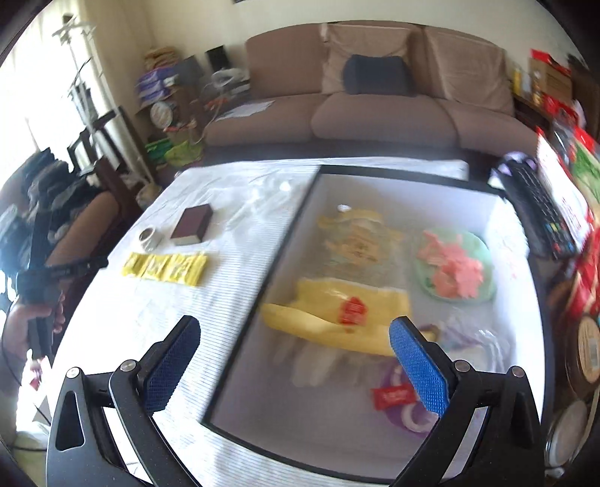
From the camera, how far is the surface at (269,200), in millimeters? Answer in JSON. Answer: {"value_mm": 463}
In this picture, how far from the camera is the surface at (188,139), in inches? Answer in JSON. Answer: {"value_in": 47.2}
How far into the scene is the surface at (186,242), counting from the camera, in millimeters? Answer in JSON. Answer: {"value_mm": 425}
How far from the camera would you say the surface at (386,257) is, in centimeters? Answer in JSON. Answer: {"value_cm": 24.8}
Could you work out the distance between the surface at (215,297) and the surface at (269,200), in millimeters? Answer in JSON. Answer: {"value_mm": 227}
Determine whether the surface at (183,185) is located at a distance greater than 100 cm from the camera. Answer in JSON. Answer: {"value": false}
